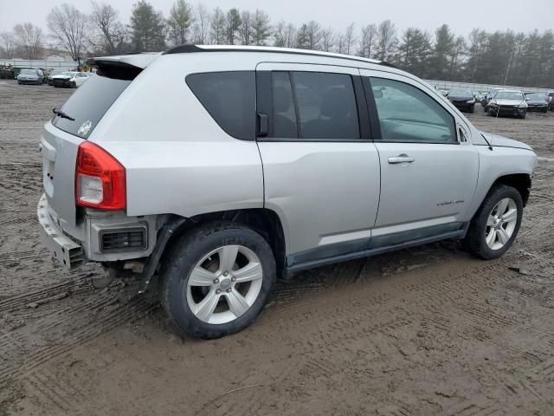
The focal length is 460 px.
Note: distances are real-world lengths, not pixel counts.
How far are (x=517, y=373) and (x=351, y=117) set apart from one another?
2.09m

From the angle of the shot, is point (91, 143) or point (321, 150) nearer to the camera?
point (91, 143)

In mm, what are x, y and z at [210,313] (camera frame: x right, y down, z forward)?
(-449, 714, 3102)

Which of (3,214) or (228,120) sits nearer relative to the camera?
(228,120)

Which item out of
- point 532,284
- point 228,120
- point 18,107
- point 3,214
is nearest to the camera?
point 228,120

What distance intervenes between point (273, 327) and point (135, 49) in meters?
78.1

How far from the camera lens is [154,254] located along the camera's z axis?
9.32 ft

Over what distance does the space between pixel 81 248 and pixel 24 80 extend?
43468 mm

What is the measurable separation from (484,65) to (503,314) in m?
86.8

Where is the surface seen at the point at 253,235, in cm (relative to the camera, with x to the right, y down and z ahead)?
(-16, 18, 310)

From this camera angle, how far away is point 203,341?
124 inches

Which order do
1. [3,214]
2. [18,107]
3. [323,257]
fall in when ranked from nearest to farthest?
[323,257]
[3,214]
[18,107]

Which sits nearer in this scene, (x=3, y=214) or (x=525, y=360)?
(x=525, y=360)

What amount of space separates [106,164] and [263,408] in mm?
1623

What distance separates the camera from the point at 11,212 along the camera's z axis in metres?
5.68

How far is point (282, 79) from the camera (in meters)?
3.22

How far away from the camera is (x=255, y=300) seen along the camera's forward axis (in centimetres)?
327

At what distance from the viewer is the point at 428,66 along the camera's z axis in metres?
77.5

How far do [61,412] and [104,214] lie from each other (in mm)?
1092

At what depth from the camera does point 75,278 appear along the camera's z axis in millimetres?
3988

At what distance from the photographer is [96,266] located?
420 cm

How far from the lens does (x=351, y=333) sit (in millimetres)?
3318

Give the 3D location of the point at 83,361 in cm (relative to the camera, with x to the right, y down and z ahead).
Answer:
(-123, 97, 290)
